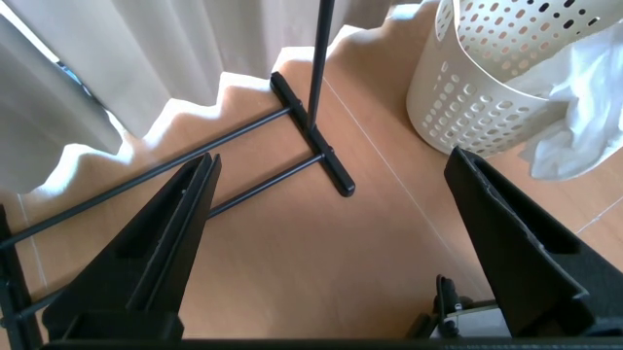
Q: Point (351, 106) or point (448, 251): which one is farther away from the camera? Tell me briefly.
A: I think point (351, 106).
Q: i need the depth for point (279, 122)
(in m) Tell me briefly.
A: About 0.906 m from the camera.
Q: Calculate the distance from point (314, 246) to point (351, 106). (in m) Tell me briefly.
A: Approximately 0.423 m.
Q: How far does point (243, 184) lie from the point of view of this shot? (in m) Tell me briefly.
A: Around 0.830 m.
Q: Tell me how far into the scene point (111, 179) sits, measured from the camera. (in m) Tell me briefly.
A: 0.817 m or so.
